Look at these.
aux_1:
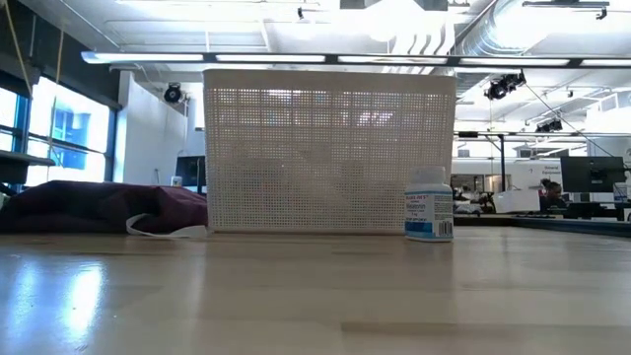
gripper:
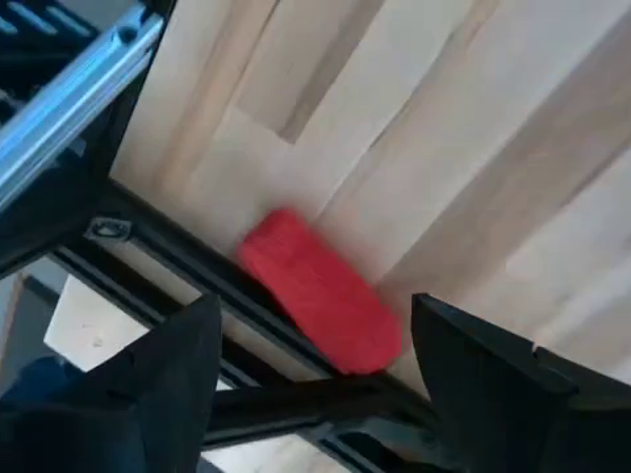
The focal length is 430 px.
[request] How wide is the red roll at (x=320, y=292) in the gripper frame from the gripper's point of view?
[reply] 4.8 centimetres
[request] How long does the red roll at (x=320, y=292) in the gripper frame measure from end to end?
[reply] 11.1 centimetres
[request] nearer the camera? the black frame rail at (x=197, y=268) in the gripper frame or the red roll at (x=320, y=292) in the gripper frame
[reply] the red roll
